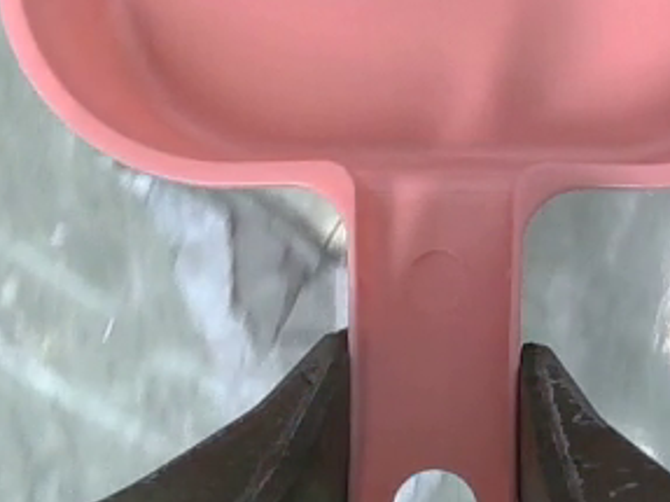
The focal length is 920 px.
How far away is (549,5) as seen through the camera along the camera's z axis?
6.42 inches

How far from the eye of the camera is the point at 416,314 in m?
0.14

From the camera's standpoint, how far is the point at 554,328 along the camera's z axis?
0.792 ft

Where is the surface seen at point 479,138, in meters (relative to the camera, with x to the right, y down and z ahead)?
(0.027, -0.021, 0.167)

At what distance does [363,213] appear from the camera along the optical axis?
0.14 metres

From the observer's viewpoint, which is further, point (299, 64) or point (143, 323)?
point (143, 323)

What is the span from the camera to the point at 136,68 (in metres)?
0.17

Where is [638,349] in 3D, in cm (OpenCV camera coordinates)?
(8.2, 2.6, 23.7)

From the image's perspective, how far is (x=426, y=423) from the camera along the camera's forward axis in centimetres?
13.6

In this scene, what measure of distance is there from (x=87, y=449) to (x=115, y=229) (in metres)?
0.07

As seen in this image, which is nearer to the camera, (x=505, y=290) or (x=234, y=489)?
(x=234, y=489)

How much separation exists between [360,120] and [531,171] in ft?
0.15

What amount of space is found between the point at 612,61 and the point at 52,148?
163 mm

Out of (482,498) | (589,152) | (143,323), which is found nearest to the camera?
(482,498)

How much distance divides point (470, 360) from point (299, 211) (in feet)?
0.40

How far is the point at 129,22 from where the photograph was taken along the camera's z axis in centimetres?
17.0

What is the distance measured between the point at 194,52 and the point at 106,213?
0.10 meters

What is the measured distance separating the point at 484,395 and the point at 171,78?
0.08 m

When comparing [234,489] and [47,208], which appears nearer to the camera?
[234,489]

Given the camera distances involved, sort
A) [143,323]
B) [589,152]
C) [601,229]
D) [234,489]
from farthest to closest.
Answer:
[143,323] > [601,229] > [589,152] > [234,489]

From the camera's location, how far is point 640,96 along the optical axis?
0.528ft

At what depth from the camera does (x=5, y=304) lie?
0.28 meters

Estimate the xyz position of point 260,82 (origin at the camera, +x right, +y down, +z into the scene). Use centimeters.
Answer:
(-1.3, -3.1, 17.2)
